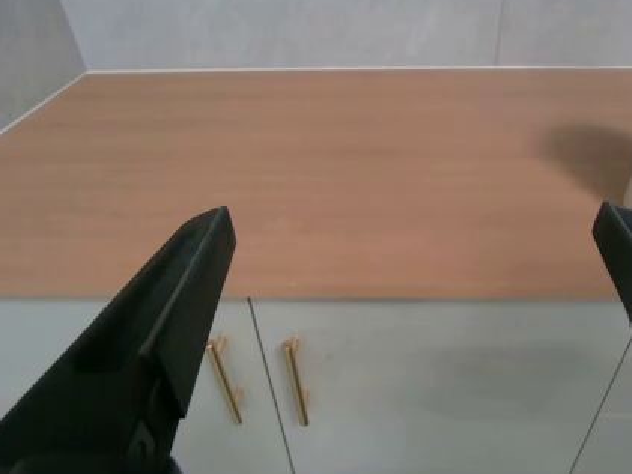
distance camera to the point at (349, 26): 884 mm
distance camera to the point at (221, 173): 643 mm
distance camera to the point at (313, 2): 867 mm
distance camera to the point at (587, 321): 449 mm
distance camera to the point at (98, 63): 995 mm
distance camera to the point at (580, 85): 795 mm
